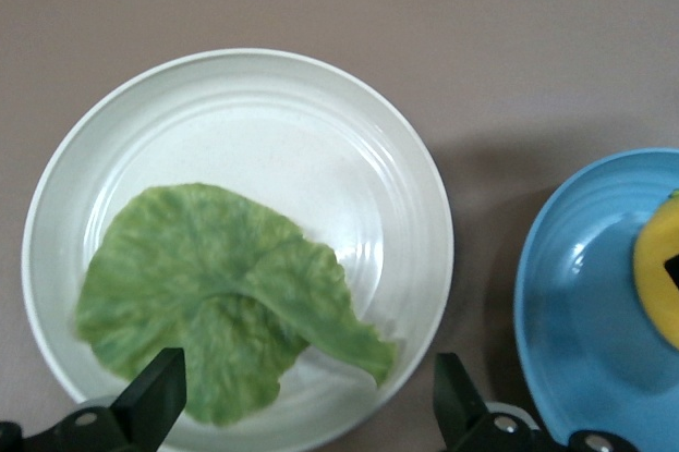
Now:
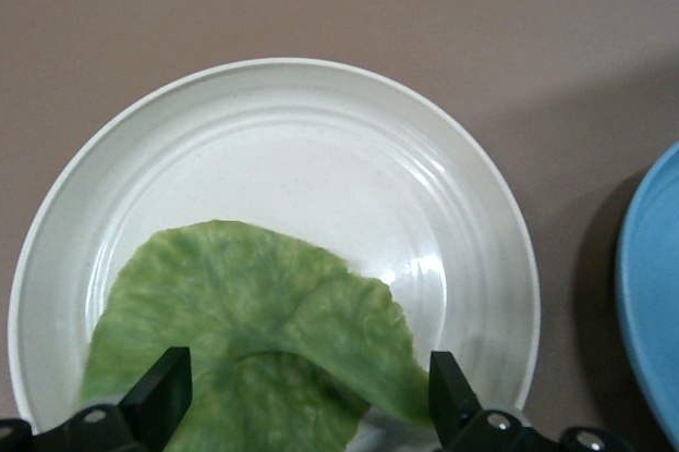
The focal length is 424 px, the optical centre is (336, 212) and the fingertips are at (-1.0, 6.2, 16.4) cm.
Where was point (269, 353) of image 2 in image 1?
[231, 295]
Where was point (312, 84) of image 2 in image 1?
[294, 75]
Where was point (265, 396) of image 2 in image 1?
[224, 328]
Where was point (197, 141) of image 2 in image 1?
[190, 112]
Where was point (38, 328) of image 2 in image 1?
[45, 254]
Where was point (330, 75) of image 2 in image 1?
[310, 70]
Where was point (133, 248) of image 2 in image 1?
[127, 198]
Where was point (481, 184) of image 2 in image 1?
[423, 179]
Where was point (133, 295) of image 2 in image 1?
[124, 237]
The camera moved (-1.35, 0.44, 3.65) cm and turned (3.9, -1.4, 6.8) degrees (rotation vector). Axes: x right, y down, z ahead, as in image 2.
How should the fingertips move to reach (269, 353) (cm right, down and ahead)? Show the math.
In image 1: (231, 295)
Lens distortion: small
With the camera's turn undone = (231, 295) rotated by (-3.9, 1.4, -6.8) degrees = (253, 336)
Shift in y = 336 - 353 = -17 px
Pixels from centre = 336 - 212 = 124 px
Depth = (focal length * move down - pixels from centre * move ahead) / shift = (424 * 0.44 - 124 * 3.65) / (-17) = (186.56 - 452.6) / (-17) = -266.04 / (-17) = 15.6 cm
Right of the camera = (x - centre x) * depth / focal length = (269 - 336) * 15.6 / 424 = -2.5 cm
Down from the camera = (y - centre y) * depth / focal length = (353 - 212) * 15.6 / 424 = 5.2 cm
From the fingertips = (right, down, depth) - fingertips = (-2.5, 5.2, 15.6) - (-1.0, 6.2, 16.4) = (-1.5, -1.0, -0.8) cm
Between the fingers? maybe
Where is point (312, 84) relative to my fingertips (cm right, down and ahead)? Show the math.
In image 1: (294, 75)
Lens distortion: small
With the camera's turn undone = (294, 75) rotated by (-3.9, 1.4, -6.8) degrees = (291, 112)
Shift in y = 112 - 84 = 28 px
Pixels from centre = 112 - 212 = -100 px
Depth = (focal length * move down - pixels from centre * move ahead) / shift = (424 * 0.44 - (-100) * 3.65) / 28 = (186.56 - (-365)) / 28 = 551.56 / 28 = 19.7 cm
Right of the camera = (x - centre x) * depth / focal length = (312 - 336) * 19.7 / 424 = -1.1 cm
Down from the camera = (y - centre y) * depth / focal length = (84 - 212) * 19.7 / 424 = -5.9 cm
From the fingertips = (right, down, depth) - fingertips = (-1.1, -5.9, 19.7) - (-1.0, 6.2, 16.4) = (-0.1, -12.1, 3.3) cm
Between the fingers? no
